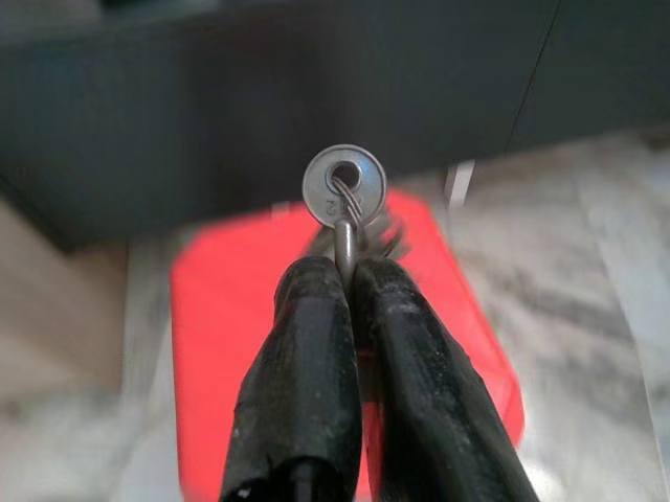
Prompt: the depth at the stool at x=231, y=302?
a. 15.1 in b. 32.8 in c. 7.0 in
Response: a.

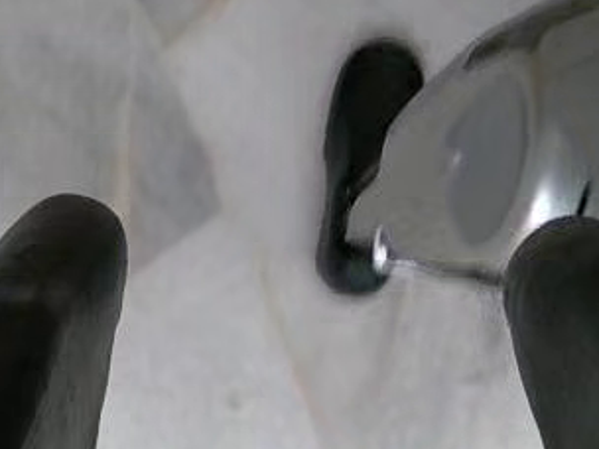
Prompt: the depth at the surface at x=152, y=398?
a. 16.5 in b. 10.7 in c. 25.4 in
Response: c.

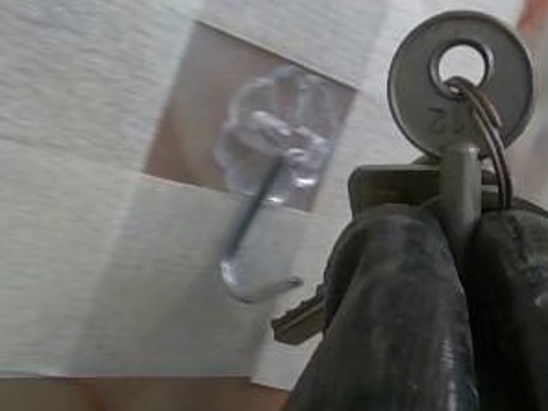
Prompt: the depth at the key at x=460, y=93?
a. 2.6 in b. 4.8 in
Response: b.

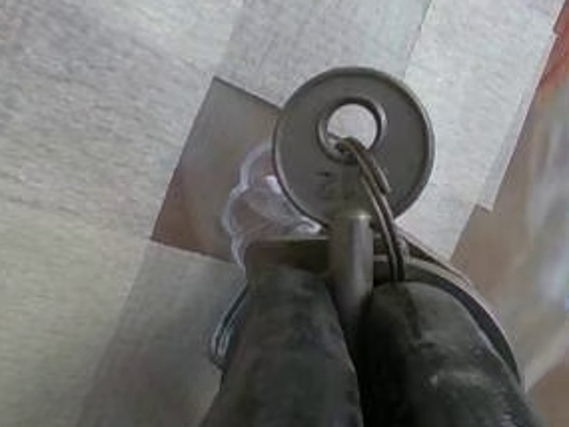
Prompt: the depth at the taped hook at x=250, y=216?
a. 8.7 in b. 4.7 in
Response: b.

